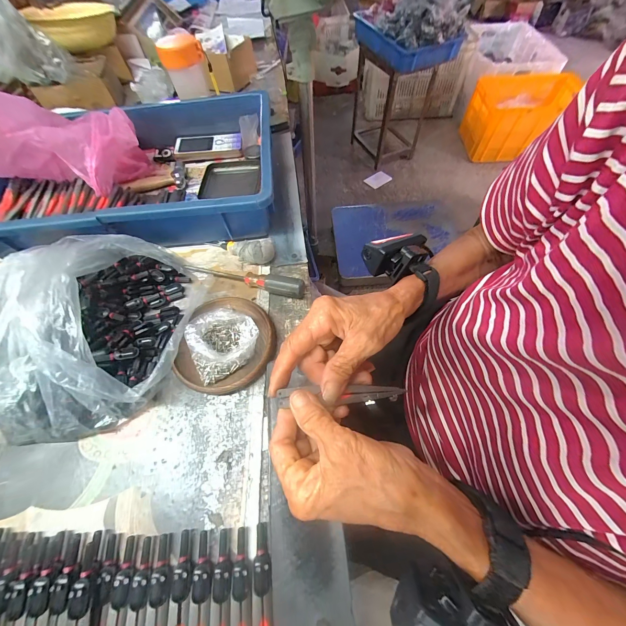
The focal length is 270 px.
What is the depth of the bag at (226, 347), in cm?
30.1
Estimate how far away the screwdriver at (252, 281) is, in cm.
35.3
